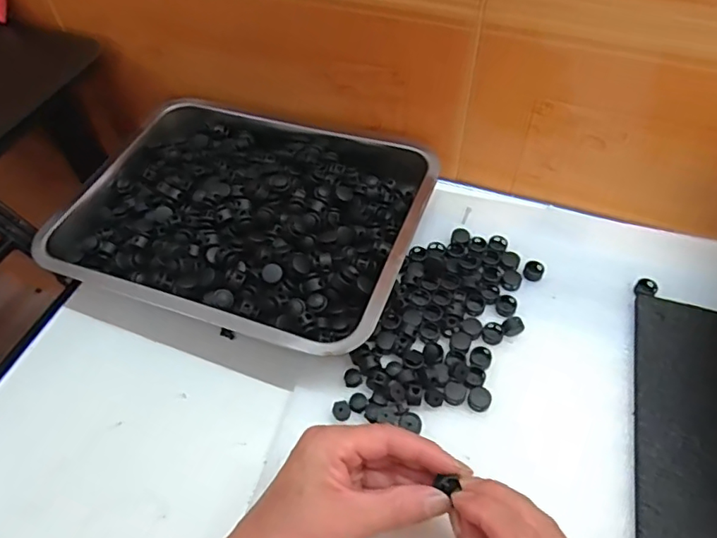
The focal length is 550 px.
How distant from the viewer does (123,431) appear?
0.421 meters

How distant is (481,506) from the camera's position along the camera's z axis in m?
0.290

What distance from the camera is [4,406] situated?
0.435 m

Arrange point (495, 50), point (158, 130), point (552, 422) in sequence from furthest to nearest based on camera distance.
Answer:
1. point (158, 130)
2. point (495, 50)
3. point (552, 422)

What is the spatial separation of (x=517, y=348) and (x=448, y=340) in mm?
56

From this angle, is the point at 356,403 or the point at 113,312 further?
the point at 113,312

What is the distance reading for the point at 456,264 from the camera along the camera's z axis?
48.1cm

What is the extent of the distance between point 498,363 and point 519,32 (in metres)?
0.264

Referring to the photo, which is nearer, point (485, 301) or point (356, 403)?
point (356, 403)

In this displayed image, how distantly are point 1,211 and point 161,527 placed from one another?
1.374ft

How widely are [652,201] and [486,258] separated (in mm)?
164

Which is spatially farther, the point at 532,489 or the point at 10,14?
the point at 10,14

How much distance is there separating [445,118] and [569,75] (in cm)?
11.7

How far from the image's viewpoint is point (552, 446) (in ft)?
1.301

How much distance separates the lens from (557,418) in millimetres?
410

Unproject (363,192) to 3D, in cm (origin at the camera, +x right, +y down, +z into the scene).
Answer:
(0.4, -7.2, 51.3)

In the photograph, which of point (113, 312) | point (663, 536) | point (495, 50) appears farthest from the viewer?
point (113, 312)

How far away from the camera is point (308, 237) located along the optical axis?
0.462m

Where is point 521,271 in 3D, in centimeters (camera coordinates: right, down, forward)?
(14.3, 0.2, 48.3)

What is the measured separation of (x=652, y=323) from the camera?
44.4 cm

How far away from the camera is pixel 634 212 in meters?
0.516

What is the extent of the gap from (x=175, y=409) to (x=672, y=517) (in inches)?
14.12

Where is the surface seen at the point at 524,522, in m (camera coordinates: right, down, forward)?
(0.084, 0.129, 0.278)
